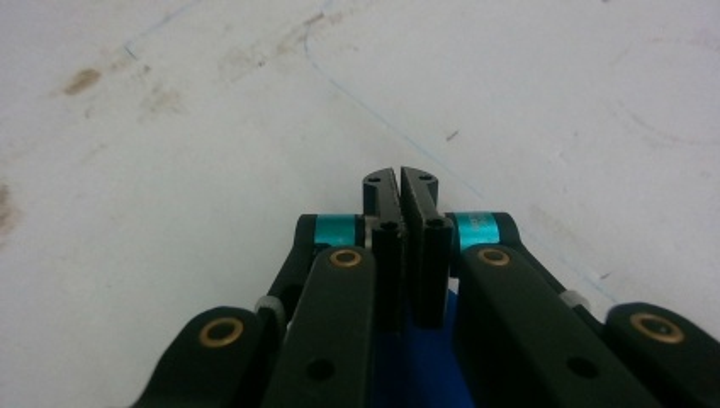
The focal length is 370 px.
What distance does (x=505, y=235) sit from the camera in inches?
3.35

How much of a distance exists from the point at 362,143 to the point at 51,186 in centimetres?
11.8

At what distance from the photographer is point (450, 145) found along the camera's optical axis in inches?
5.17

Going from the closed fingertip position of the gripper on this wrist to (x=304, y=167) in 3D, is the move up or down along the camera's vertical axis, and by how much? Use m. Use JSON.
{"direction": "up", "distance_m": 0.019}

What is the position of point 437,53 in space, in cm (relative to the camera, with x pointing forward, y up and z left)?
(15.2, 6.2, -3.2)

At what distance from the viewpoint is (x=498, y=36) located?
0.15 m

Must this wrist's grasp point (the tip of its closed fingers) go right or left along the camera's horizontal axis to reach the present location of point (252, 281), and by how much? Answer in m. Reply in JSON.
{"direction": "left", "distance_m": 0.042}

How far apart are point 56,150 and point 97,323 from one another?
0.254ft

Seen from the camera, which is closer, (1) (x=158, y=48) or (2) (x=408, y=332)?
(2) (x=408, y=332)

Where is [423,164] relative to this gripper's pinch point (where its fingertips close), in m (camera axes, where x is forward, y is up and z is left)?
(0.017, 0.020, -0.014)

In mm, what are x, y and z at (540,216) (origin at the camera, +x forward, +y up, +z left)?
(117, -4, -58)

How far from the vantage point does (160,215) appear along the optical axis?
0.13m

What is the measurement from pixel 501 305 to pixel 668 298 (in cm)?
7.8

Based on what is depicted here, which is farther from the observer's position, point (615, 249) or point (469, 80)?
point (469, 80)

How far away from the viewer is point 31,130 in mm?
152

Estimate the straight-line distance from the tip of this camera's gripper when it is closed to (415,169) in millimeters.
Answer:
21

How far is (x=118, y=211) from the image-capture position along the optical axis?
0.13 m

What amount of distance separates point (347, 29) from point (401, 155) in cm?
7.0

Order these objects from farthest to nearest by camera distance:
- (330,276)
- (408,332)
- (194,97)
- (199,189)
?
(194,97) > (199,189) > (408,332) > (330,276)

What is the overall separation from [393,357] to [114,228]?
0.347ft

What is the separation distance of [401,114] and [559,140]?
0.06 metres

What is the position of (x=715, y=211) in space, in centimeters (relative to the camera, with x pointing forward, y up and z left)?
(11.3, -0.3, -10.9)

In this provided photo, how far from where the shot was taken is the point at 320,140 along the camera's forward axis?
137 millimetres

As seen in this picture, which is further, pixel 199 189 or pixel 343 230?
pixel 199 189

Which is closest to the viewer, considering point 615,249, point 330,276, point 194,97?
point 330,276

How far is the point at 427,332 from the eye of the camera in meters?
0.09

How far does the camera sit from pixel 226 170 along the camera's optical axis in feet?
0.44
